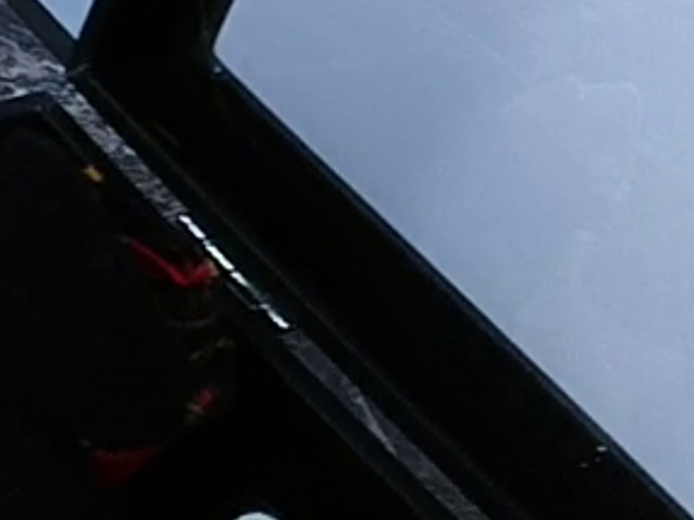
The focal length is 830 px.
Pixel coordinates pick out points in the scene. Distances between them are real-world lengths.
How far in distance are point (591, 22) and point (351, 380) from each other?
0.401 feet

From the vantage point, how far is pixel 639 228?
0.22 meters

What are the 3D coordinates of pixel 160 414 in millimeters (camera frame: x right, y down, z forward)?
(-26, 22, 113)

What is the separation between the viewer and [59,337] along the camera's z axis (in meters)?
0.11

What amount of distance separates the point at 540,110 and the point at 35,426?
0.17 m

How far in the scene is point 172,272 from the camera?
12.2 centimetres

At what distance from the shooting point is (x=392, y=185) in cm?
26.4

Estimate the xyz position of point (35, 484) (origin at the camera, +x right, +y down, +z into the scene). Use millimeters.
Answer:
(-44, 33, 110)

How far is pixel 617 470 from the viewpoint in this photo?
14.3 cm

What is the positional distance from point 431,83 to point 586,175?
2.17 inches

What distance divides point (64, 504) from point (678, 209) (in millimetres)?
170

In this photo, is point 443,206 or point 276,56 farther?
point 276,56

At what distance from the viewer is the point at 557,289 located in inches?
9.45

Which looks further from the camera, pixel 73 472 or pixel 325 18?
pixel 325 18

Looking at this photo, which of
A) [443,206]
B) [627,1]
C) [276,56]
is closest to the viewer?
[627,1]

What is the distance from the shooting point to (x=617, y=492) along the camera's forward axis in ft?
0.47

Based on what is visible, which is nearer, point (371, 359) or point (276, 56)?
point (371, 359)

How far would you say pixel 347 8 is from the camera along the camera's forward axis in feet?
0.84

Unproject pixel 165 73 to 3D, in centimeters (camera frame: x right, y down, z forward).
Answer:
(-3.7, -3.8, 16.4)

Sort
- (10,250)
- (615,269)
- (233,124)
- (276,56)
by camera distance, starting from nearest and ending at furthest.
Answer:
(10,250), (233,124), (615,269), (276,56)

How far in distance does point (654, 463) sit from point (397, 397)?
5.18 inches

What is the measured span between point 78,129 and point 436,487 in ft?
0.33

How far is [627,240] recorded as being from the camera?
0.731 ft
